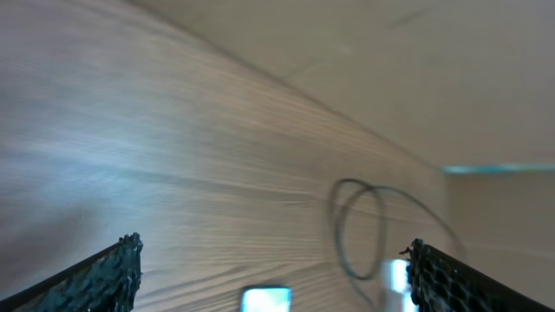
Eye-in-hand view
So how far is pixel (240, 271) from pixel (420, 219) (millimetres)?
=> 556 mm.
is pixel (420, 219) behind pixel (170, 111) depth-wise
=> Yes.
Which object has the greater depth, pixel (22, 204) or pixel (240, 271)?
=> Pixel (240, 271).
What's the z-distance of pixel (129, 190) from the camera (millimetres)?
=> 261 mm.
Is pixel (22, 223) further back in the scene than pixel (114, 195)?
=> No.
Find the real distance, not the image one, between pixel (170, 111) and pixel (129, 190). In millimetres, please.
=> 90 mm.
What is the true 3D distance from pixel (114, 195) to pixel (22, 204) (millimetres)?
=> 62 mm.
